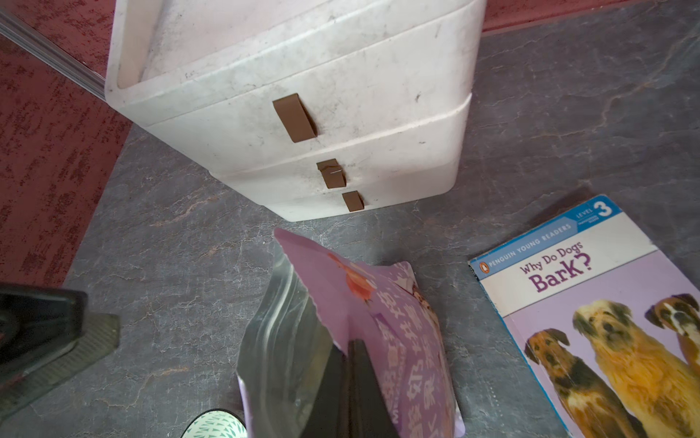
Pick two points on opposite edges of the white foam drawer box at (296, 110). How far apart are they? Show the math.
Actual size ≈ 27.2 cm
Opposite edges: (116, 110), (468, 110)
Size in pixels = 468 − 116 = 352 px
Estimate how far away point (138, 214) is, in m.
0.53
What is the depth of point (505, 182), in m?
0.32
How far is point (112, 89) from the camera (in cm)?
18.3
